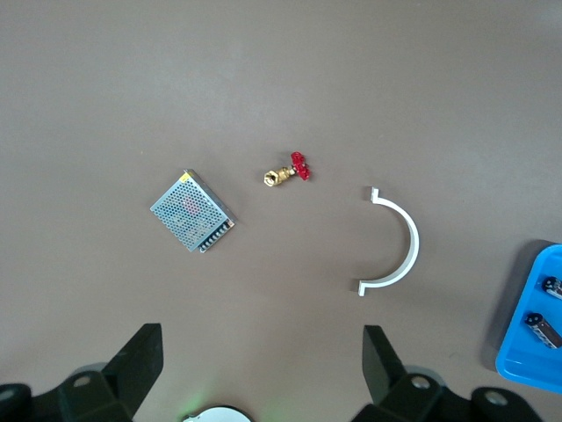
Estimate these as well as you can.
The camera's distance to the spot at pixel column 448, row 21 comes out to 548 millimetres.
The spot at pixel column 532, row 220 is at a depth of 591 millimetres.
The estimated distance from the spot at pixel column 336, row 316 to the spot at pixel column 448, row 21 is 549 millimetres.
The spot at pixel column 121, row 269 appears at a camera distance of 686 millimetres.
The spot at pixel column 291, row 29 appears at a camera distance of 574 millimetres.
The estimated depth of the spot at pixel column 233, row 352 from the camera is 695 millimetres.
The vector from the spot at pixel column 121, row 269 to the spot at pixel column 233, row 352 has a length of 282 millimetres.
